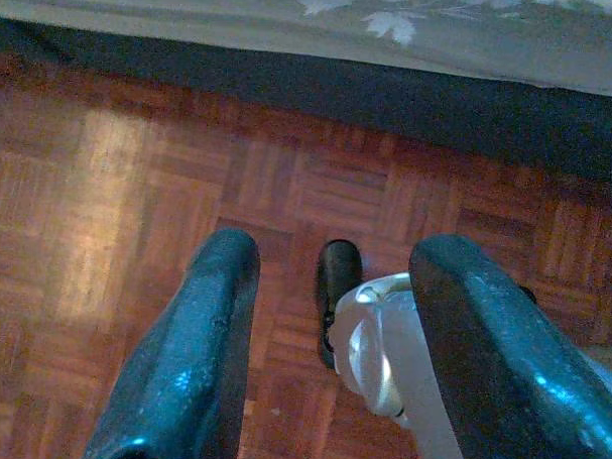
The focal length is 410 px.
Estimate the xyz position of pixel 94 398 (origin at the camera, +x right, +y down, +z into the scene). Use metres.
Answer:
(-0.347, 0.278, 0.668)

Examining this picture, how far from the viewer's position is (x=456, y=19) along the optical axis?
11.76 inches

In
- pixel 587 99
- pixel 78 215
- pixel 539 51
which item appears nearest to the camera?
pixel 539 51

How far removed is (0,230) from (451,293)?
2.579ft

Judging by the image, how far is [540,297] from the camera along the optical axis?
68.3cm

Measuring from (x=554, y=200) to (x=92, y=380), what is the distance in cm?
82.2

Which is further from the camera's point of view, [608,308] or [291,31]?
[608,308]

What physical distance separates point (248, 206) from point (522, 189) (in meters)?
0.456

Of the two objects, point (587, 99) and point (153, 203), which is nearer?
point (587, 99)

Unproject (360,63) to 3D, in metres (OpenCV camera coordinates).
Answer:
(0.052, -0.160, 0.394)

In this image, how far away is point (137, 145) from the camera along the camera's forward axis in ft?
2.184

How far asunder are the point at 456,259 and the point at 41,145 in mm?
758

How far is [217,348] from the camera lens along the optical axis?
61 millimetres

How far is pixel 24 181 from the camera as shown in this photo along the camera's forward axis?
0.664 metres

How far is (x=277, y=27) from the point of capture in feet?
1.173

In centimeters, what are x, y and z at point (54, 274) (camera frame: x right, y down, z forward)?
(-41.0, 7.4, 66.7)

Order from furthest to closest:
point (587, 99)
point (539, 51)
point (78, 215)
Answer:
1. point (78, 215)
2. point (587, 99)
3. point (539, 51)

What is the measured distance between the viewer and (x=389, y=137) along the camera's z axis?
2.206 feet

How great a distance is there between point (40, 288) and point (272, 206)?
0.402 m

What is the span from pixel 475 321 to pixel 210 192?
63.3cm

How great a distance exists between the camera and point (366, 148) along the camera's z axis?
671mm

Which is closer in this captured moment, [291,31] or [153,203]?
[291,31]

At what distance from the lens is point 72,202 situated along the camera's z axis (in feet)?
2.178
